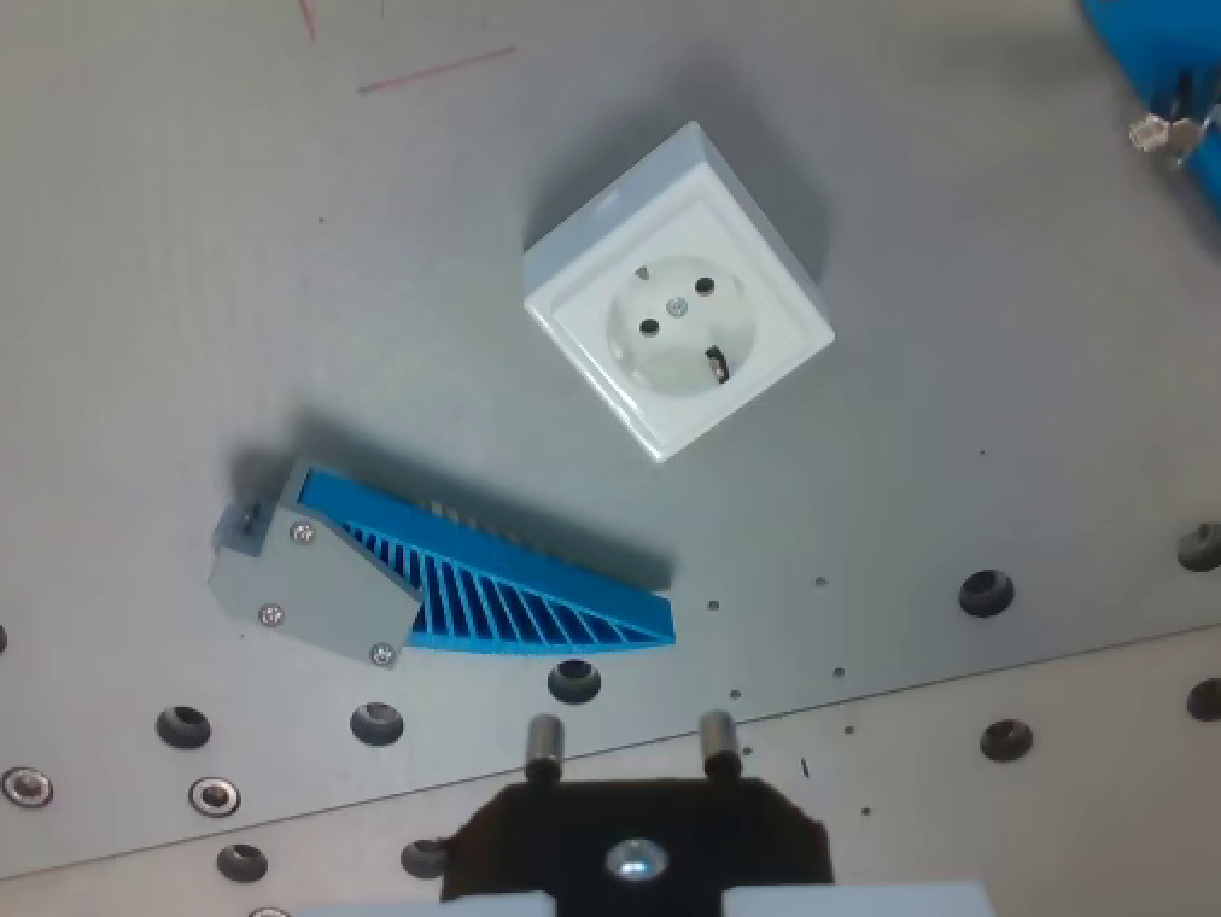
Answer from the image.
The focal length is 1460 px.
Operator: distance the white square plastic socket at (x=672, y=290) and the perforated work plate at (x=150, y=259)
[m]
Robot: about 0.15 metres
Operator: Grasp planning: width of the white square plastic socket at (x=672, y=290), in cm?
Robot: about 6 centimetres
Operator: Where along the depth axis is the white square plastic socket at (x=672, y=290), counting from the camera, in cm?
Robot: about 40 centimetres
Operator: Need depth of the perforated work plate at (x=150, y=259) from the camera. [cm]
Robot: about 42 centimetres
